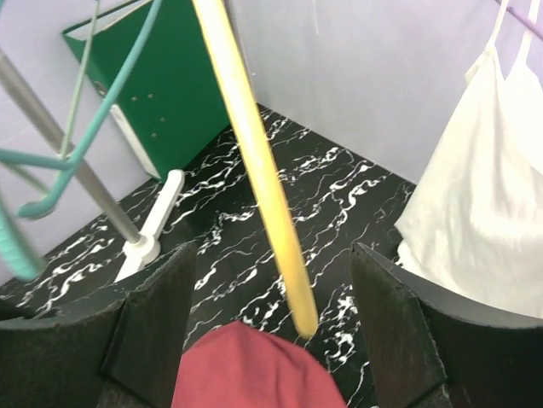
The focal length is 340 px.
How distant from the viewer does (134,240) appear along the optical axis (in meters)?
0.576

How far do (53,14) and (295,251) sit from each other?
0.577 m

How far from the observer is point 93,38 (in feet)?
1.619

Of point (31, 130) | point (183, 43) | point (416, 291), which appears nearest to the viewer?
point (416, 291)

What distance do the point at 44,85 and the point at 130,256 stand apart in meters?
0.309

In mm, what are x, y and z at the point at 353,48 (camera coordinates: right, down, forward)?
(133, -252, 539)

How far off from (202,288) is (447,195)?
39.9 centimetres

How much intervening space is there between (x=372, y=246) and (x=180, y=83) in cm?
47.2

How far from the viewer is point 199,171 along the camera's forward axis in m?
0.734

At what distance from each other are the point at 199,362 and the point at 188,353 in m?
0.023

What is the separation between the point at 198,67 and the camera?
670 millimetres

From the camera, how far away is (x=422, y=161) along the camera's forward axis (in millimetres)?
592

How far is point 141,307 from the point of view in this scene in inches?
3.50

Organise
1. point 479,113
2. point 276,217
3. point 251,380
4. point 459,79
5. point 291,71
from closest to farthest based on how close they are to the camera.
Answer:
point 276,217
point 479,113
point 251,380
point 459,79
point 291,71

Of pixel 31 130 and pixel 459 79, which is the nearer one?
pixel 459 79

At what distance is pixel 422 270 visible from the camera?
50.5 cm

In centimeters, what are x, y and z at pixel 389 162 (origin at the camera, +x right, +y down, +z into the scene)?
(23.1, -8.1, 65.3)

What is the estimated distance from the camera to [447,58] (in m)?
0.444

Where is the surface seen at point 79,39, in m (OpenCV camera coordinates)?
(-0.287, -0.246, 0.500)

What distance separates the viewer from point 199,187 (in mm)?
707

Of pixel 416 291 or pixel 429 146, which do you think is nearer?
pixel 416 291

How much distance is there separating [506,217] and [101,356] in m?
0.337

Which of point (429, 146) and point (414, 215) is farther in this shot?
point (429, 146)
